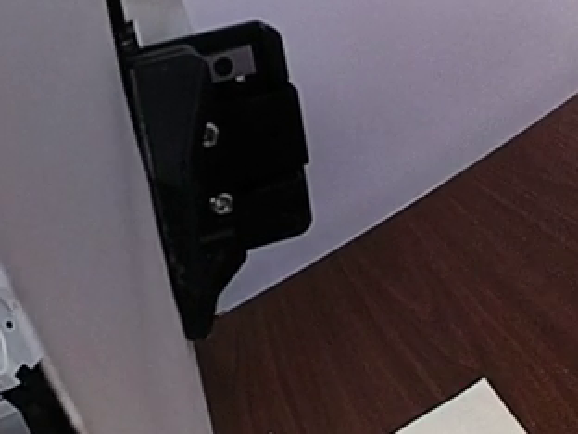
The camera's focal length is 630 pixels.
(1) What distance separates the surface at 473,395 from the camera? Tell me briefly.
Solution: 45.4 cm from the camera.
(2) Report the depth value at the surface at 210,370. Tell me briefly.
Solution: Somewhere near 62.0 cm.
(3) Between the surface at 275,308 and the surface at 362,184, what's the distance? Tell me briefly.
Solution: About 18.2 cm, straight-line.
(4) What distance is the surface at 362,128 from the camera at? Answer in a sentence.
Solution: It's 70.9 cm away.
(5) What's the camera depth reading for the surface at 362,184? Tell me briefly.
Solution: 73.5 cm or so.
